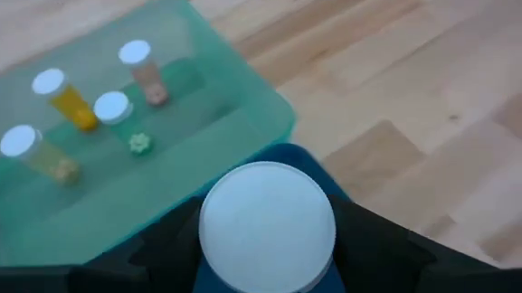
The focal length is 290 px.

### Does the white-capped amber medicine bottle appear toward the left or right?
left

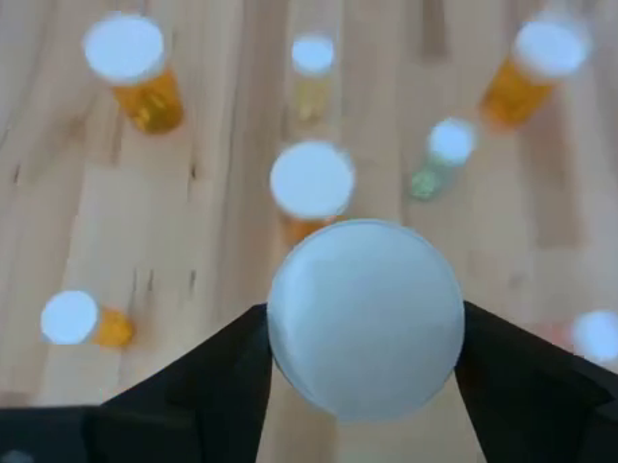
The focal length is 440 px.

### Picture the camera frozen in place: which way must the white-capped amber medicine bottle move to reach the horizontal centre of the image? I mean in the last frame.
right

